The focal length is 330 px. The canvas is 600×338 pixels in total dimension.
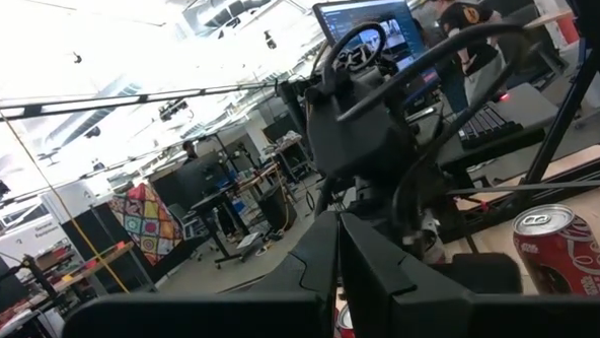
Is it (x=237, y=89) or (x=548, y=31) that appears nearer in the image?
(x=548, y=31)

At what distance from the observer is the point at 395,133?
0.731 ft

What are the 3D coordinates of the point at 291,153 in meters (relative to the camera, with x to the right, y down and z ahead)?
(-0.145, -0.260, 5.631)

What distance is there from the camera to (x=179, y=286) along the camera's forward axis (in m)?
4.585

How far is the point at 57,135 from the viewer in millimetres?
4369

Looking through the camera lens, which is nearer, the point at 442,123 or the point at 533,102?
the point at 533,102

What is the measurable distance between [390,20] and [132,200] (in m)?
4.917

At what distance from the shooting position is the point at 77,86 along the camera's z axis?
11.836 feet

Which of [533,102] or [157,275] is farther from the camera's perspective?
[157,275]

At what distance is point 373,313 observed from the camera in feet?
0.226

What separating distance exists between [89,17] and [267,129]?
2878 mm

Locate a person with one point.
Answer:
(457, 3)

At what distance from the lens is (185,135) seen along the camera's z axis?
518.2 centimetres

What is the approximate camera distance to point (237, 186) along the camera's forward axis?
465.4 centimetres

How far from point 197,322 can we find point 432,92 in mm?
1546

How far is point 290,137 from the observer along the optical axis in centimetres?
558.8

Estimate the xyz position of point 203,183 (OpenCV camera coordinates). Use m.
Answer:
(-1.318, 0.193, 4.510)

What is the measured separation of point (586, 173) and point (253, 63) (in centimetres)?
507.1
